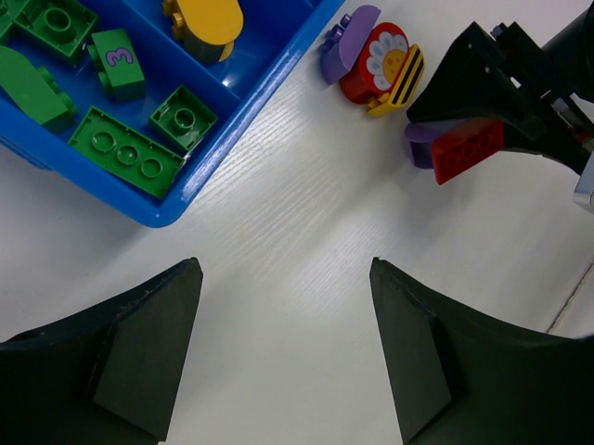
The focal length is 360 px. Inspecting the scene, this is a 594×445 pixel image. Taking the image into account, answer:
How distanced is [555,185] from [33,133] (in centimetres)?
49.7

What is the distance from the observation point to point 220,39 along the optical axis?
9.25 inches

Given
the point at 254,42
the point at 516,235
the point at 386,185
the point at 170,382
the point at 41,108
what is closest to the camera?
the point at 170,382

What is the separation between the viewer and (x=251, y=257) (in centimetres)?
28.0

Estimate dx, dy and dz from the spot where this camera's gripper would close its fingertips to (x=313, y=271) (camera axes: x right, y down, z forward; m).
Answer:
(0.017, 0.021, 0.152)

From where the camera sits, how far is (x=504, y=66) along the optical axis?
0.238 meters

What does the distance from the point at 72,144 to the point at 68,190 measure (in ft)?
0.102

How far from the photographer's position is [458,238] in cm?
36.5

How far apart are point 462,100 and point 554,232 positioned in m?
0.257

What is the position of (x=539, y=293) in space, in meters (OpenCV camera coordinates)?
(0.276, 0.082, 0.415)

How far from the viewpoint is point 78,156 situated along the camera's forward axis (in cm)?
16.5

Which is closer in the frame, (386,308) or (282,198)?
(386,308)

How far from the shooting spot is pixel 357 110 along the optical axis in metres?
0.318

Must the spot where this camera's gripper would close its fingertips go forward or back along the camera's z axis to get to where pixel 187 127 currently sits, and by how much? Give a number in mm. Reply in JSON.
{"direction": "forward", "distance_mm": 89}

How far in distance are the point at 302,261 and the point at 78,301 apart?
6.29 inches

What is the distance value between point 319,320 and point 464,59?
9.15 inches

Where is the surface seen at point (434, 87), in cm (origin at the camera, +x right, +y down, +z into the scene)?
(10.9, -11.0, 29.3)

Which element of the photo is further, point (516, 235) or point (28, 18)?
point (516, 235)

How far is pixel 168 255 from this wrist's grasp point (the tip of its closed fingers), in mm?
138

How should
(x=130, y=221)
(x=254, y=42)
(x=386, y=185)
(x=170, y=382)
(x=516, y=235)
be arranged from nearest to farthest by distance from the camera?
(x=170, y=382) < (x=130, y=221) < (x=254, y=42) < (x=386, y=185) < (x=516, y=235)

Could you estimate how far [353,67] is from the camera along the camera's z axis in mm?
289

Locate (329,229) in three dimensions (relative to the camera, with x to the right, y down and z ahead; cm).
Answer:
(2.5, 0.6, 30.7)

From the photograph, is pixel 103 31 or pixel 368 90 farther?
pixel 368 90

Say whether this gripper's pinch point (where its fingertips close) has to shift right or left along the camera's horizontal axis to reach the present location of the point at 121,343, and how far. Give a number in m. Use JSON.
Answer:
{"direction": "left", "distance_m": 0.035}

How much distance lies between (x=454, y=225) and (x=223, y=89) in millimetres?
262

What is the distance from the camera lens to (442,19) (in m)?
0.358

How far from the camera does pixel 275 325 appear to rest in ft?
0.944
